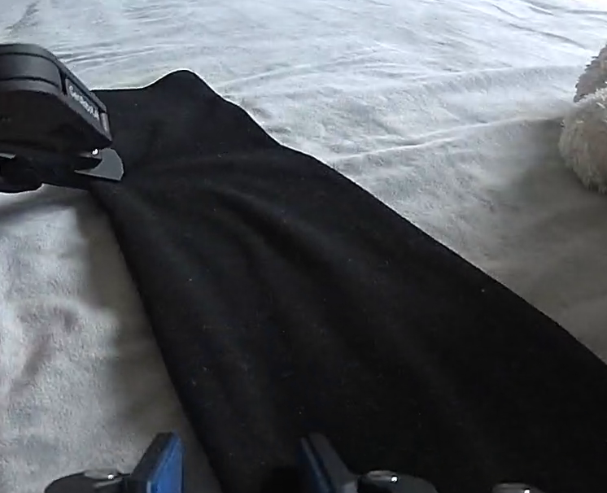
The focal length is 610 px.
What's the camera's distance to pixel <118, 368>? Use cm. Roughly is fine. It's about 19 cm away.
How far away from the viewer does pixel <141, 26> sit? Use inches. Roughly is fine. It's 24 in away.
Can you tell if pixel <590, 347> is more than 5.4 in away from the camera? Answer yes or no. yes
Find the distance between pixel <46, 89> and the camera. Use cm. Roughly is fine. I'd estimate 18 cm.
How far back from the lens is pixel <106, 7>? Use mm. About 735 mm from the camera.
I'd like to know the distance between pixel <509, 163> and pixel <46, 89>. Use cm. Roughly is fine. About 23 cm, straight-line.
